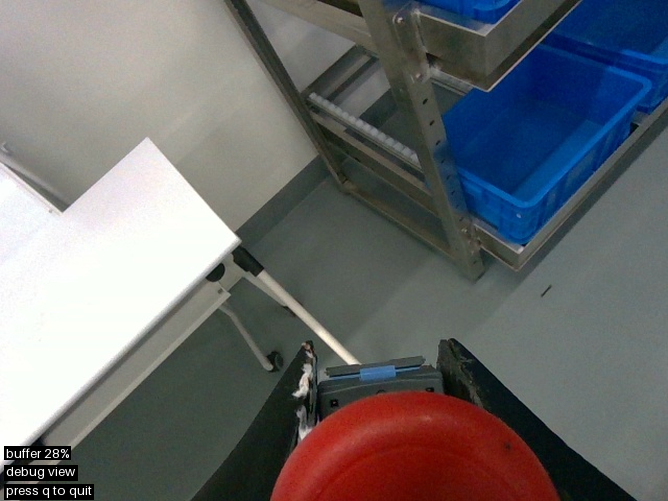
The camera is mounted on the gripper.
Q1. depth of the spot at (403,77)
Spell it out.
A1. Twenty-seven inches.

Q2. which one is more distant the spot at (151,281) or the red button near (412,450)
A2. The spot at (151,281).

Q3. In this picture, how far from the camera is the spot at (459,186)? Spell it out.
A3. Thirty-six inches.

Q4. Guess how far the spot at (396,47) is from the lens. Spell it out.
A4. Twenty-five inches.

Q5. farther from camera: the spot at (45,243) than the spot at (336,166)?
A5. Nope.

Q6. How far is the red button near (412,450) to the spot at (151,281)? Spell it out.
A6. Twenty-five inches.

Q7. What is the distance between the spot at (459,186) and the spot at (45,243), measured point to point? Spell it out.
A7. Thirty-four inches.

